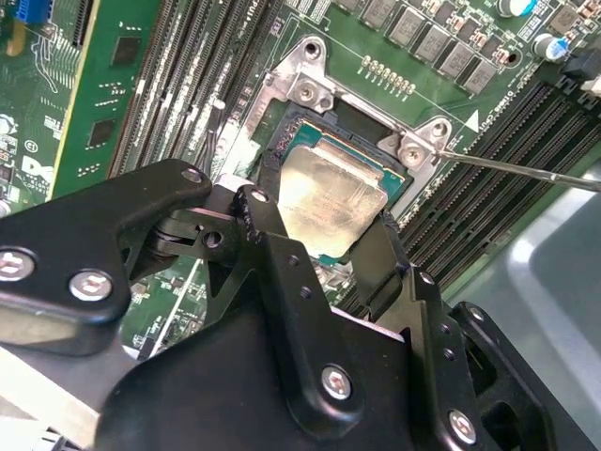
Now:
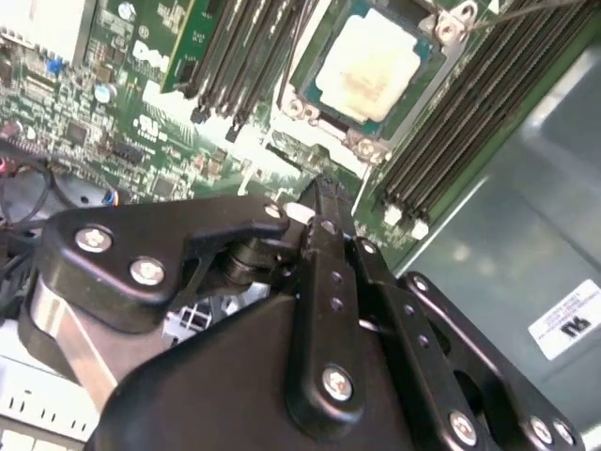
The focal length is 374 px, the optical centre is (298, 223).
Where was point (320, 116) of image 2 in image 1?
hidden
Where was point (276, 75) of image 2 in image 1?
hidden
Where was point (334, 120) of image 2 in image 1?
hidden
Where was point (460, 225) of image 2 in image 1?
hidden
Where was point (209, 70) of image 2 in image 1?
hidden
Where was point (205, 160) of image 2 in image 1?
hidden
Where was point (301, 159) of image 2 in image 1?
hidden
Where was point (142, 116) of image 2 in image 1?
hidden
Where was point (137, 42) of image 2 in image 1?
[25, 157]
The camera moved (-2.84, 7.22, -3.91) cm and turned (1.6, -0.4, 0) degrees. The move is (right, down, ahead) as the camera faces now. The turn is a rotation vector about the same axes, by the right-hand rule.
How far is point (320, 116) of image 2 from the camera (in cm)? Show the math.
In image 1: hidden, so can't triangulate
Depth ≈ 20.6 cm
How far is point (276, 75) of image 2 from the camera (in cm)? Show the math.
In image 1: hidden, so can't triangulate
Depth ≈ 19.9 cm
